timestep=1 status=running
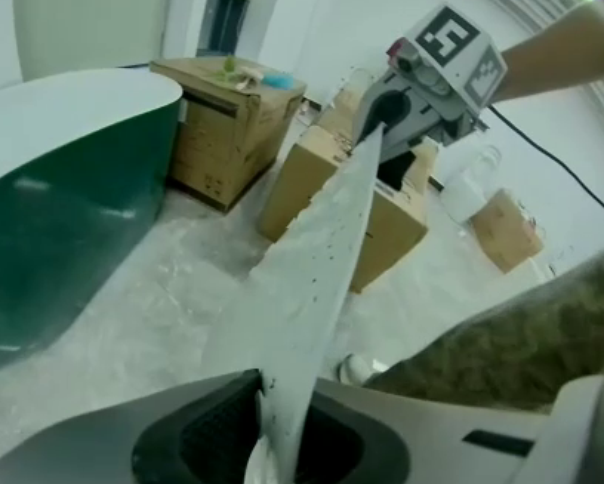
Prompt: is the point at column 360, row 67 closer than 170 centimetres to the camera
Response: No

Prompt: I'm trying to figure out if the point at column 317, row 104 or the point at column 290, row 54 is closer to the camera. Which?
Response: The point at column 290, row 54

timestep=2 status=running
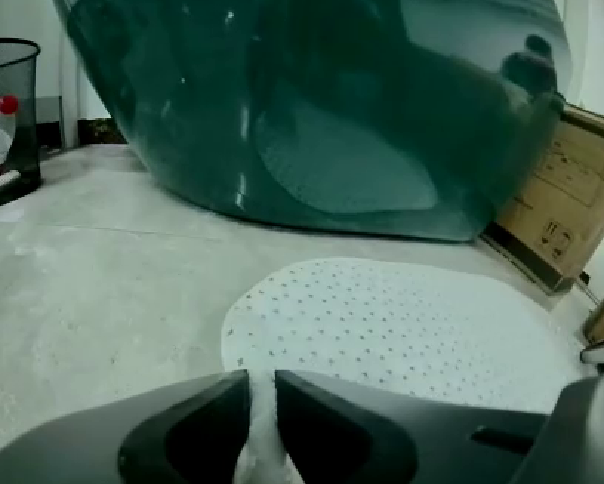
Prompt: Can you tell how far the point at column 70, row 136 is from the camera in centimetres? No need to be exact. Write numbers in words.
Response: Fifty-two centimetres

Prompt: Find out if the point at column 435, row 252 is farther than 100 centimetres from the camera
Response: No

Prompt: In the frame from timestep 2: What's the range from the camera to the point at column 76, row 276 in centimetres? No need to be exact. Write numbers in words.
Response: Sixteen centimetres

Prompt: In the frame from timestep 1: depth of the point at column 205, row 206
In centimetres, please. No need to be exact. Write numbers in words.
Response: One hundred seven centimetres

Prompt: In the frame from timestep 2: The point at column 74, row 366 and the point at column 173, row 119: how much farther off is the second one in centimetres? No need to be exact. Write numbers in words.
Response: Twelve centimetres

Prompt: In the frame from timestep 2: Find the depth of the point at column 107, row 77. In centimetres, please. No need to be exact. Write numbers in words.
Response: Eighteen centimetres

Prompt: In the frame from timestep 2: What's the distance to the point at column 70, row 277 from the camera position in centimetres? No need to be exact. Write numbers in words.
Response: Fifteen centimetres

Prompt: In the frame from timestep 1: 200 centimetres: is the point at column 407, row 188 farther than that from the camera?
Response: No

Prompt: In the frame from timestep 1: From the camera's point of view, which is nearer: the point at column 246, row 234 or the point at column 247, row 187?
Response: The point at column 246, row 234

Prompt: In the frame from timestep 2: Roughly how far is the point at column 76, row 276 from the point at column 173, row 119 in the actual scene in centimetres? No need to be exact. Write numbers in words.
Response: Twenty-one centimetres

